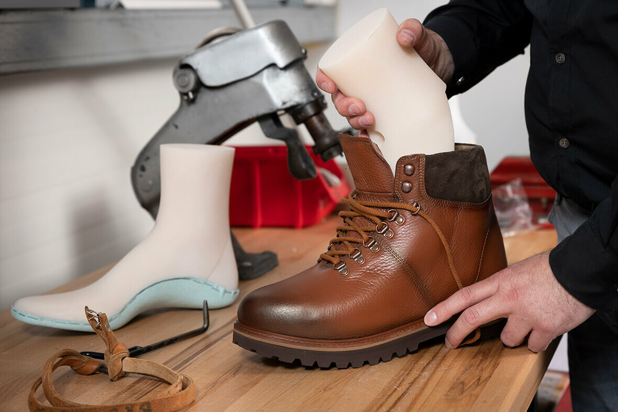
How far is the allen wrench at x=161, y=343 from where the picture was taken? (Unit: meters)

1.010 meters or so.

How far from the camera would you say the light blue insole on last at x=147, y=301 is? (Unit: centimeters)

Around 108.8 centimeters.

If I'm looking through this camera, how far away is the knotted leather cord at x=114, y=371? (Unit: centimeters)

Its depth is about 92.8 centimeters.

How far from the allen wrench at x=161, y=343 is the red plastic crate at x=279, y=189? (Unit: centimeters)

My estimate is 56.9 centimeters.

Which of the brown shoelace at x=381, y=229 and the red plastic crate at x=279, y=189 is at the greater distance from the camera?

The red plastic crate is the farther one.

